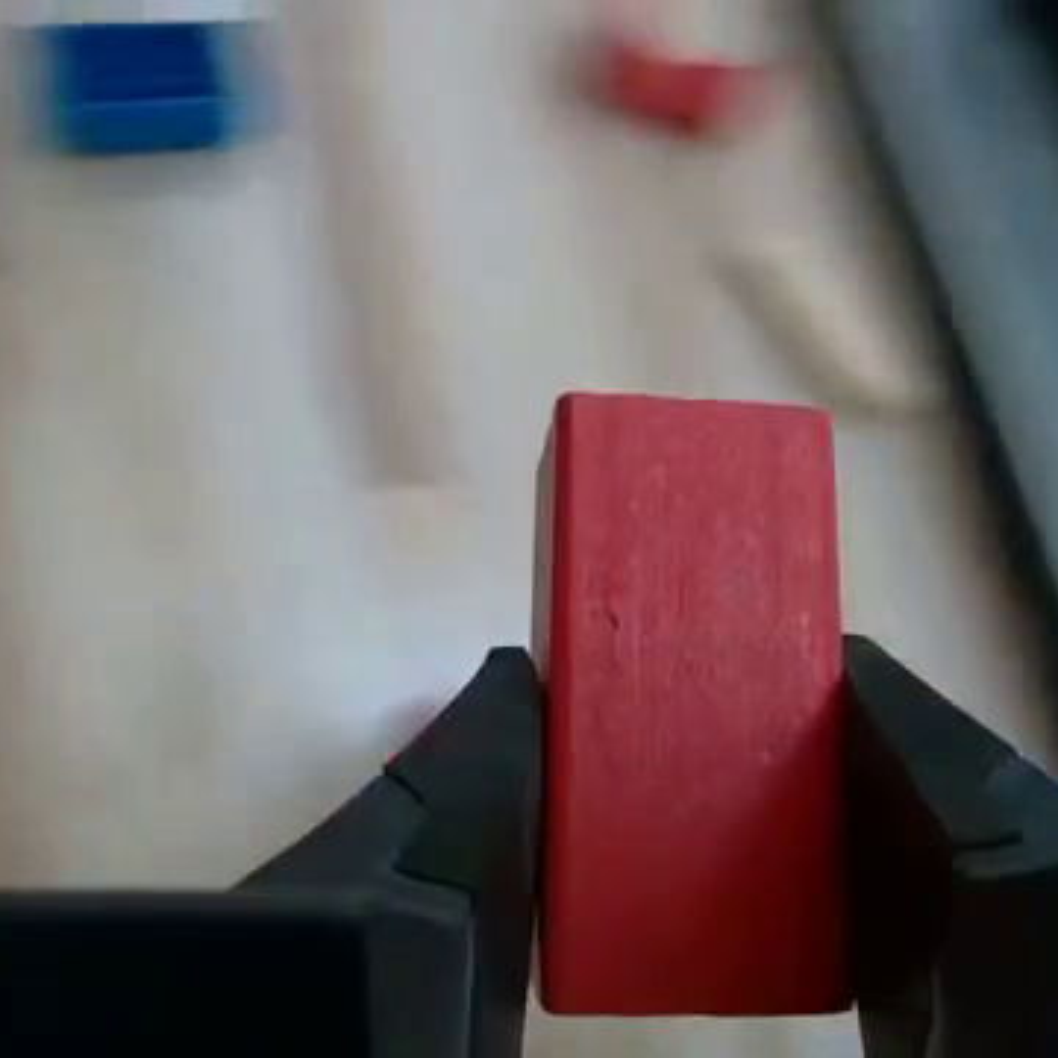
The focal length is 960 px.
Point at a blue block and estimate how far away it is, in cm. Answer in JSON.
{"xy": [139, 74], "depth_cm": 29.5}
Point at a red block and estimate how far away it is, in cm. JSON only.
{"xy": [689, 612], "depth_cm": 9.4}
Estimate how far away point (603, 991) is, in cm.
8.3
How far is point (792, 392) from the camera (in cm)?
34.8
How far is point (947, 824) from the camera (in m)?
0.066
